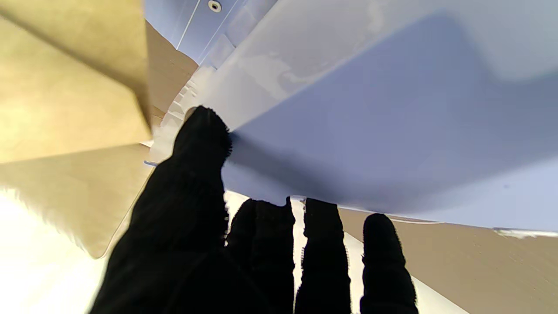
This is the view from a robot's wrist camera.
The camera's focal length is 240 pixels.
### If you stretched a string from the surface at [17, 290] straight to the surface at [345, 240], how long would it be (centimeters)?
~54.4 centimeters

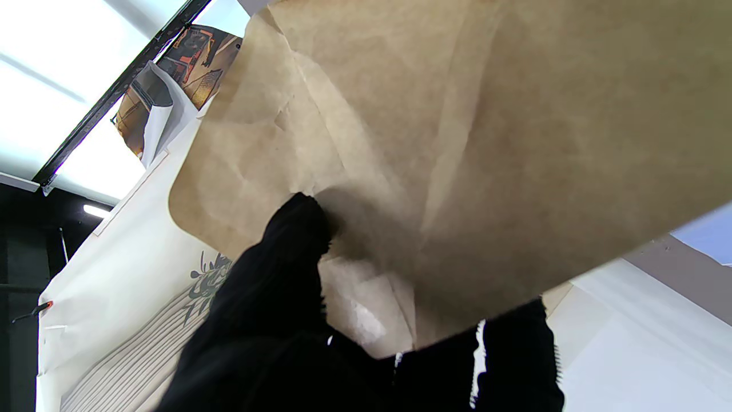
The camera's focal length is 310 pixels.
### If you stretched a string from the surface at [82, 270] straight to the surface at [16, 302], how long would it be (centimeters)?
~212.7 centimeters

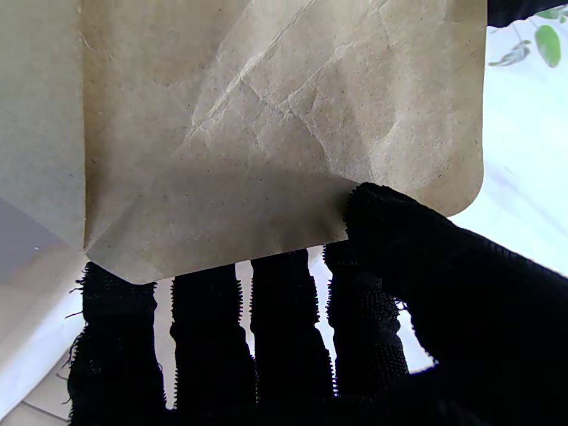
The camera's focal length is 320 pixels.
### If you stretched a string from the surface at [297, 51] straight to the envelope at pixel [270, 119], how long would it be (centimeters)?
~1.9 centimeters

